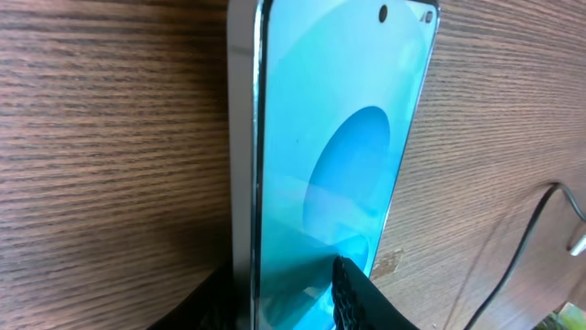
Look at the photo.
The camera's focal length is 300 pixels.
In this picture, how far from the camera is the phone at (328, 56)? roughly 6.7 centimetres
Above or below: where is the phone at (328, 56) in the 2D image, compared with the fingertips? above
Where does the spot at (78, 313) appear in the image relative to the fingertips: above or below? below
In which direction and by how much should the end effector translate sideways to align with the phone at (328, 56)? 0.9 centimetres right
